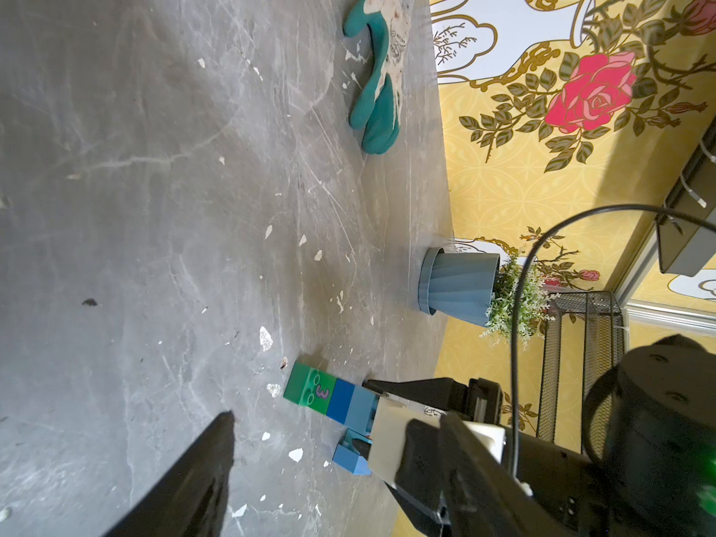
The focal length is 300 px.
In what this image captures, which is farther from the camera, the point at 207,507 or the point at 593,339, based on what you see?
the point at 593,339

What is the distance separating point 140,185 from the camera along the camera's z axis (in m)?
0.140

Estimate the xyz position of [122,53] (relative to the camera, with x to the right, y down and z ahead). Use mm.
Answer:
(-108, -93, 126)

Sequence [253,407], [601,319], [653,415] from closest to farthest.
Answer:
[653,415] → [253,407] → [601,319]

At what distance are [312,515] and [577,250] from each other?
0.797 meters

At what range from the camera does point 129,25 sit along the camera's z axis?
12.6 centimetres

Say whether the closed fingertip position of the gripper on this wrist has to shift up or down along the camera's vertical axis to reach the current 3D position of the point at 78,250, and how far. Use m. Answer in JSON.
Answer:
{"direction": "up", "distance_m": 0.055}

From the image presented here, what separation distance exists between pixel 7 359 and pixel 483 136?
28.30 inches

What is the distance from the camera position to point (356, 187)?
1.094ft

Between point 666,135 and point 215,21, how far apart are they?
27.34 inches

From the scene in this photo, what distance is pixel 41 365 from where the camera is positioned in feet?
0.382

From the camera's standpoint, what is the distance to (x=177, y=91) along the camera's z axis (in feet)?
0.491

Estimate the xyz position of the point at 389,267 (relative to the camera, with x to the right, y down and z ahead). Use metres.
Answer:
(0.045, -0.002, 0.455)

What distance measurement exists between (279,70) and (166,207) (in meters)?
0.127

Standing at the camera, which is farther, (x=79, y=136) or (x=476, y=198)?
(x=476, y=198)

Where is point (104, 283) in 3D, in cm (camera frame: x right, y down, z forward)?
(-12.2, 0.7, 13.3)

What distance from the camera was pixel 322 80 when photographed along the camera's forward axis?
0.833 ft

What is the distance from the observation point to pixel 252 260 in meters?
0.213

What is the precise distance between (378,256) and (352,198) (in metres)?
0.105

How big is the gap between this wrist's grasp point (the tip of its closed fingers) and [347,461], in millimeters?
321

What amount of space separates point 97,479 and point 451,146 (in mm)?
717

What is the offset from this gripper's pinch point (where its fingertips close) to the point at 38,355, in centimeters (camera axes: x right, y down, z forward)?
(-12.6, -1.4, 1.9)

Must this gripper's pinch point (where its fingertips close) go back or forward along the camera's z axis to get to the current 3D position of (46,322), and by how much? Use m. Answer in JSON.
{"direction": "forward", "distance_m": 0.020}

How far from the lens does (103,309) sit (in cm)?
13.4

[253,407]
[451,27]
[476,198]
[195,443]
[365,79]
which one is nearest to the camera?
[195,443]

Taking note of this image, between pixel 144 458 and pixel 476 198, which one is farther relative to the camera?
pixel 476 198

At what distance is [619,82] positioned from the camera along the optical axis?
1.618ft
